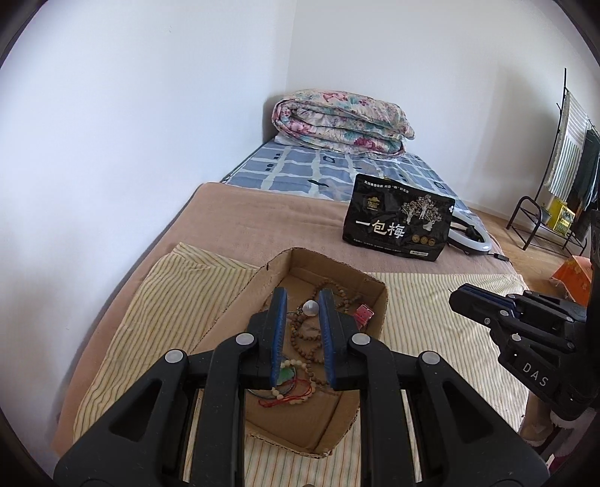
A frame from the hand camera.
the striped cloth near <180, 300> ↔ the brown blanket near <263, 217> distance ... 28.1 cm
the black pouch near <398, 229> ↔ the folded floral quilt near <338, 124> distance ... 81.1 cm
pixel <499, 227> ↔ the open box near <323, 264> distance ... 202.5 cm
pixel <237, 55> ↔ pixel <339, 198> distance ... 58.7 cm
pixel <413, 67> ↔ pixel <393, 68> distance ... 15.5 cm
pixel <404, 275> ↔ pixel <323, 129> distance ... 90.2 cm
